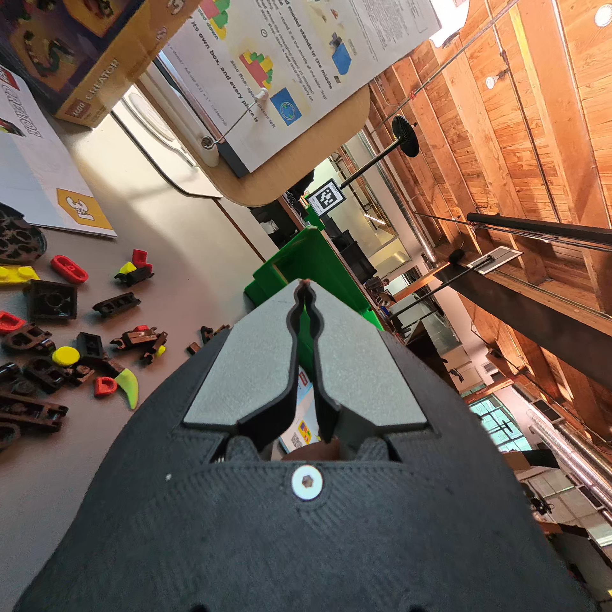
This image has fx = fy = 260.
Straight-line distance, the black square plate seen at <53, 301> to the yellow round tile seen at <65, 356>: 0.03 m.
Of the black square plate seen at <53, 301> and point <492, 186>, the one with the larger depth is point <492, 186>.
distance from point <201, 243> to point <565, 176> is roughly 4.05 m
